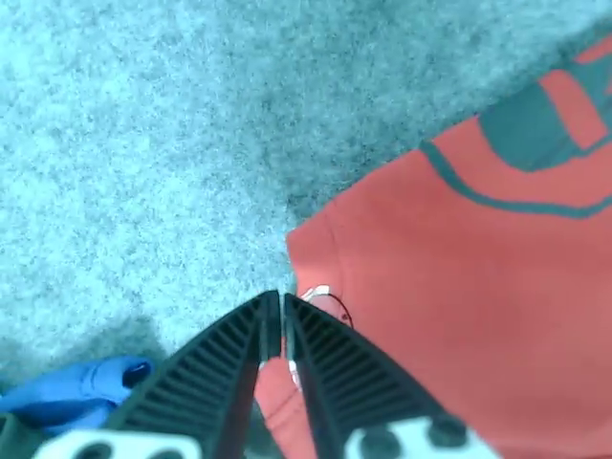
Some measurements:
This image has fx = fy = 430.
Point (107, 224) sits 15.9cm from the camera.
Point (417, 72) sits 14.1cm from the camera.
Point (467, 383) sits 15.2cm from the camera.
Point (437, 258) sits 14.5cm from the camera.
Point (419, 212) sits 14.2cm from the camera.
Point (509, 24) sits 13.7cm from the camera.
